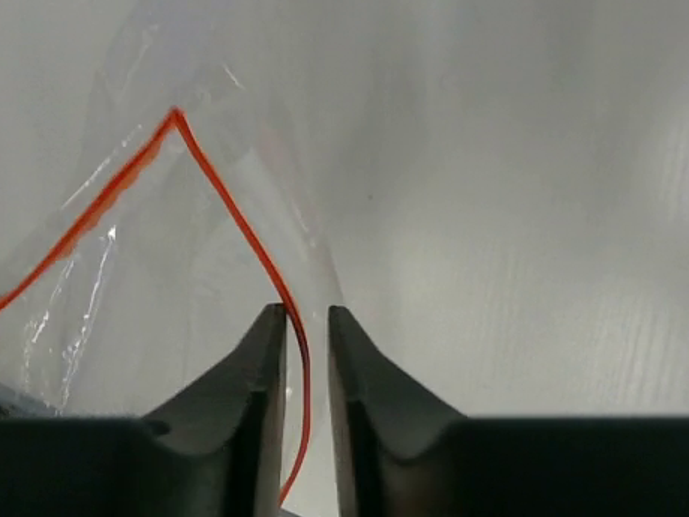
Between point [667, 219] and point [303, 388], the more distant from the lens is point [303, 388].
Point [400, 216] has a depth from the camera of 12 inches.
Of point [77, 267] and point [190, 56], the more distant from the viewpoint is point [77, 267].
